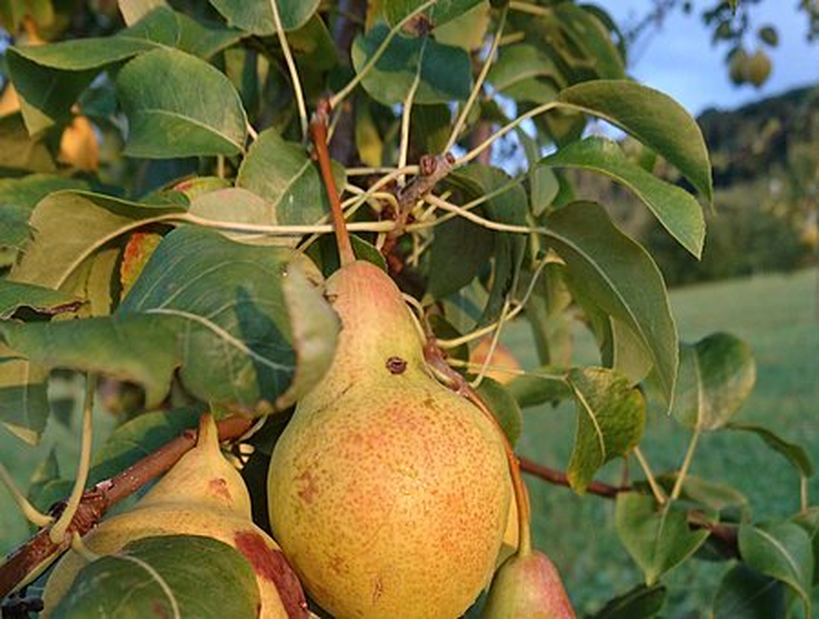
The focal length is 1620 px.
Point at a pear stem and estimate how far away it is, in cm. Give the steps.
Position in the image: (330, 181)
Edge pixels: (319, 102), (346, 264)
Size in the image = √((346 - 319)² + (264 - 102)²) = 164 px
Actual size ≈ 4.4 cm
Distance from the camera = focal length × actual size / size in the image = 1620 × 4.4 / 164 = 43.5 cm
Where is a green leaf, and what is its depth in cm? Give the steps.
Position in the image: (617, 281)
Edge pixels: (565, 206), (676, 375)
Size in the image = √((676 - 565)² + (375 - 206)²) = 202 px
Actual size ≈ 5.5 cm
Distance from the camera = focal length × actual size / size in the image = 1620 × 5.5 / 202 = 44.1 cm
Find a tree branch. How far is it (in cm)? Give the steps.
Position in the image: (614, 490)
Edge pixels: (517, 459), (738, 543)
Size in the image = √((738 - 517)² + (543 - 459)²) = 236 px
Actual size ≈ 8.4 cm
Distance from the camera = focal length × actual size / size in the image = 1620 × 8.4 / 236 = 57.7 cm
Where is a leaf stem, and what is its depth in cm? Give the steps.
Position in the image: (80, 466)
Edge pixels: (59, 543), (95, 375)
Size in the image = √((95 - 59)² + (543 - 375)²) = 172 px
Actual size ≈ 3.9 cm
Distance from the camera = focal length × actual size / size in the image = 1620 × 3.9 / 172 = 36.7 cm
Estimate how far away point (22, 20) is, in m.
0.704
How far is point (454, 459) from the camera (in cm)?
37.3
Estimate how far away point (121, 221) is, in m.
0.415
